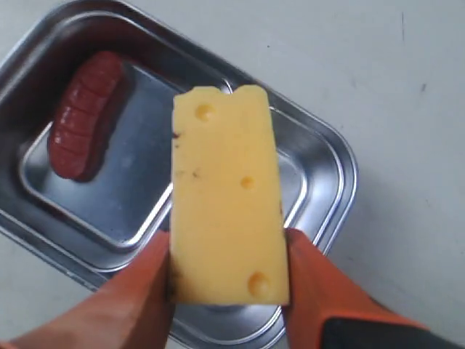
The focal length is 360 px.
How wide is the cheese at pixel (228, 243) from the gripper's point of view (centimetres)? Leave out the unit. 3.0
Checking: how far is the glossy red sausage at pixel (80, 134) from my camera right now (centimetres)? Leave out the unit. 24.4
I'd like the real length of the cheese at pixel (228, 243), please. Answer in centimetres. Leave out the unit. 6.1
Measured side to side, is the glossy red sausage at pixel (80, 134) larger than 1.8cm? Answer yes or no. yes
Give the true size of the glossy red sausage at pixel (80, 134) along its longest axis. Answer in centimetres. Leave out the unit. 9.2
